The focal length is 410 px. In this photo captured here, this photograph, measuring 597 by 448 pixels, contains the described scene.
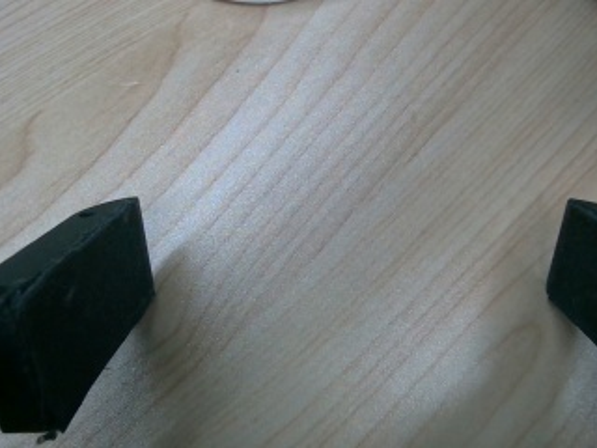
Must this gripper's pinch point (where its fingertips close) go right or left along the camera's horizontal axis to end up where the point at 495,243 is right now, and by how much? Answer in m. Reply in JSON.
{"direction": "right", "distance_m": 0.033}

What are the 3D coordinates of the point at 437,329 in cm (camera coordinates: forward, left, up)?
(9.1, -3.2, -2.4)

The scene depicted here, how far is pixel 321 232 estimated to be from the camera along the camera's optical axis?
0.332 ft

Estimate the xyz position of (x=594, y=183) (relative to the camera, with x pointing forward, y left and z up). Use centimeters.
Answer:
(10.3, -7.9, 1.1)

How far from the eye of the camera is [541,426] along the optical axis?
83 mm

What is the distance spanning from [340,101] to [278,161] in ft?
0.085

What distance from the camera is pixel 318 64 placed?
120 millimetres

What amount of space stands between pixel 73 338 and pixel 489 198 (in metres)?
0.096

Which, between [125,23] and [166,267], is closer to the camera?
[166,267]

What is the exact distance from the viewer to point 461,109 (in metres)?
0.113

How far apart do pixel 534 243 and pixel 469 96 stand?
46 millimetres

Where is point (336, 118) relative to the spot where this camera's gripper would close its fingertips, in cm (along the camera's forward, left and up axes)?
(0.2, 0.5, 3.2)

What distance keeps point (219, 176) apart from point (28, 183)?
50mm

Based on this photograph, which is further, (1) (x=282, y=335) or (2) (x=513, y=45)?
(2) (x=513, y=45)

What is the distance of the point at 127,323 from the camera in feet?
0.257

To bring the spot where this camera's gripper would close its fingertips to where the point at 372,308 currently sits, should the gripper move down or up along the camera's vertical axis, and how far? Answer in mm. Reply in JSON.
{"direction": "down", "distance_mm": 18}

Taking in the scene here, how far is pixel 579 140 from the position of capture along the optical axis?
0.354ft

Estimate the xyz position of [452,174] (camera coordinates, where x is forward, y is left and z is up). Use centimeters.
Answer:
(10.6, -4.1, 1.3)

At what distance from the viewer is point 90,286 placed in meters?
0.068

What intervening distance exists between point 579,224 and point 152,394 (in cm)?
9.4

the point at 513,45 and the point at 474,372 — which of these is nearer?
the point at 474,372

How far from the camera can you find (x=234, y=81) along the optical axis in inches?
4.69

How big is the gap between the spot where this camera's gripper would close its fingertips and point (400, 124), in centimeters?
3.2

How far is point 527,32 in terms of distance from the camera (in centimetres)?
12.2

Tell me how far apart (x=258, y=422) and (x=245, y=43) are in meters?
0.104
